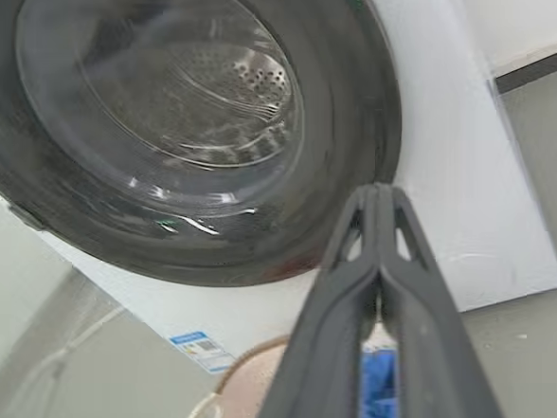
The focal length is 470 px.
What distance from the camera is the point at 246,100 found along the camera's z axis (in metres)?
0.54

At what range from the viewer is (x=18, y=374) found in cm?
141.6

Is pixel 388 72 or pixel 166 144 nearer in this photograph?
pixel 388 72

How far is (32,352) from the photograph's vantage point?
145.4 centimetres

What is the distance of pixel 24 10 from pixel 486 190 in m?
0.50

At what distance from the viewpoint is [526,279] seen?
22.96 inches

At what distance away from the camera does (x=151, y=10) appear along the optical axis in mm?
478

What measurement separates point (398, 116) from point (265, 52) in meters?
0.16

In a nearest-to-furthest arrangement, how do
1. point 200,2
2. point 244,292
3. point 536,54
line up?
point 200,2 < point 244,292 < point 536,54

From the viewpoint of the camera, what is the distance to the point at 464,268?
0.59 metres

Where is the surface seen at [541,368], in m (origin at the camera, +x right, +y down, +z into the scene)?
(0.332, 0.206, 0.561)

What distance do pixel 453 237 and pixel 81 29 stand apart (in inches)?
18.49

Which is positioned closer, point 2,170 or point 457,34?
point 457,34

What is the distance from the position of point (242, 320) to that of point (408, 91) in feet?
1.51

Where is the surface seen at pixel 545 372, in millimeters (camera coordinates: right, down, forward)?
(333, 210, 553)

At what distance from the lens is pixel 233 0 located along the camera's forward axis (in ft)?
1.43

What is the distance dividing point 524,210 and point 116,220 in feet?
1.62

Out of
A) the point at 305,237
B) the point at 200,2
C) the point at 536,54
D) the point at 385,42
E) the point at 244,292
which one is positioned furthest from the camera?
the point at 536,54

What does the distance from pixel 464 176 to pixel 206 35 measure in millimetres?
311

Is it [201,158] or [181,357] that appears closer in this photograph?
[201,158]

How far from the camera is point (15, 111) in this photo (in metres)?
0.56

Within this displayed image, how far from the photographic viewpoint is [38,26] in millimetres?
502

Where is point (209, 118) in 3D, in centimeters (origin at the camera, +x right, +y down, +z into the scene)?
(-8.0, -10.6, 56.7)
